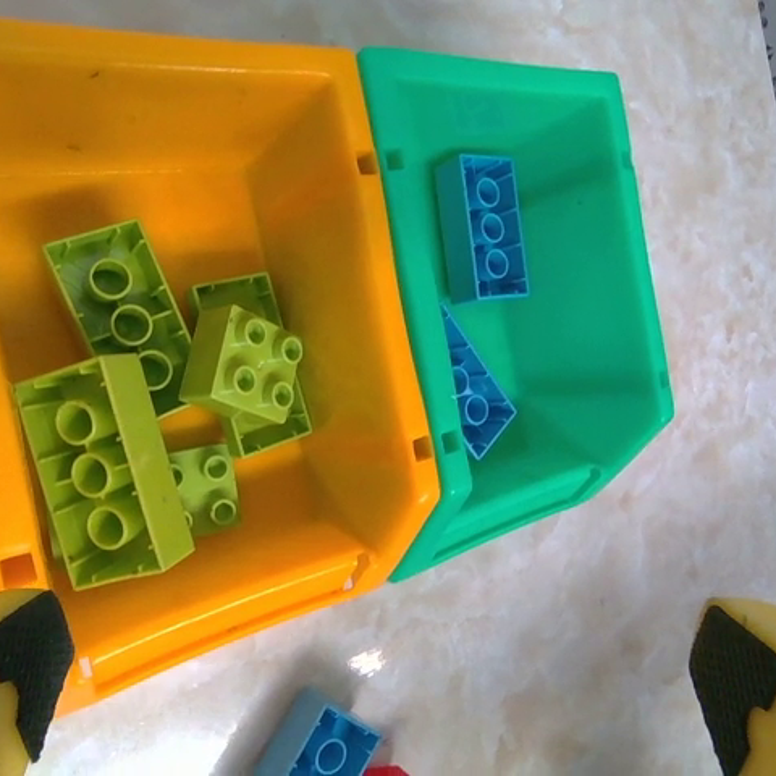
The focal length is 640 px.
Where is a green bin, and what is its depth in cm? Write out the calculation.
Pixel: (577, 194)
Endpoints: (505, 61), (534, 521)
Size in the image = sqrt((534 - 505)^2 + (521 - 61)^2) = 461 px
Real size ≈ 18.4 cm
Distance from the camera = focal length * real size / size in the image = 640 * 18.4 / 461 = 25.5 cm
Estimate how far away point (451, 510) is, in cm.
21.1
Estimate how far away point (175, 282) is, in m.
0.235
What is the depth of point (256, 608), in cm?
21.0
